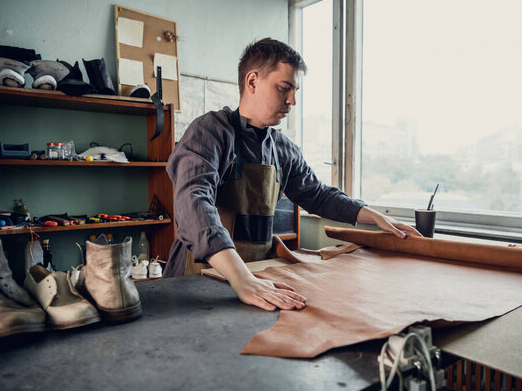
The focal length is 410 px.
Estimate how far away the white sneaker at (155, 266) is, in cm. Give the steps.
Edge pixels: (155, 258), (155, 278)
Physical size parallel to the image plane ≈ 13.4 cm
Size in pixels = 278 - 258 = 20 px
Distance = focal length × physical size / size in pixels = 410 × 13.4 / 20 = 274.7 cm
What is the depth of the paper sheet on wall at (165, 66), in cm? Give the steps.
Edge pixels: (165, 54), (165, 79)
Physical size parallel to the image plane ≈ 18.3 cm
Size in pixels = 79 - 54 = 25 px
Distance = focal length × physical size / size in pixels = 410 × 18.3 / 25 = 300.1 cm
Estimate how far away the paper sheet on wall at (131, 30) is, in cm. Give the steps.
Edge pixels: (129, 18), (129, 46)
Physical size parallel to the image plane ≈ 18.7 cm
Size in pixels = 46 - 18 = 28 px
Distance = focal length × physical size / size in pixels = 410 × 18.7 / 28 = 273.8 cm
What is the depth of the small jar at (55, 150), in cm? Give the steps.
Edge pixels: (45, 151), (63, 151)
Physical size parallel to the image plane ≈ 10.3 cm
Size in pixels = 63 - 45 = 18 px
Distance = focal length × physical size / size in pixels = 410 × 10.3 / 18 = 234.6 cm
